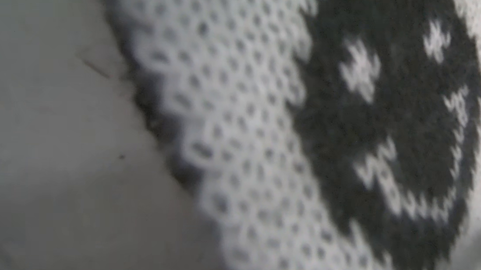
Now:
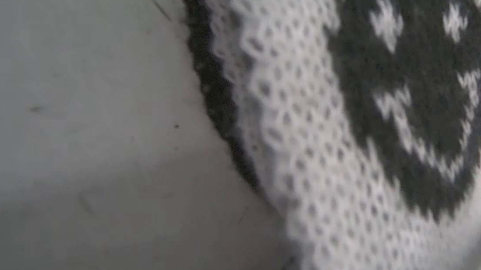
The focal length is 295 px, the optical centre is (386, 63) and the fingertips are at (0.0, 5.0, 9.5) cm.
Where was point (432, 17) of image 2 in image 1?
[411, 45]
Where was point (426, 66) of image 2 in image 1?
[410, 104]
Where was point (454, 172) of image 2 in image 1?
[447, 210]
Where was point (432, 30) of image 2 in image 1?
[412, 59]
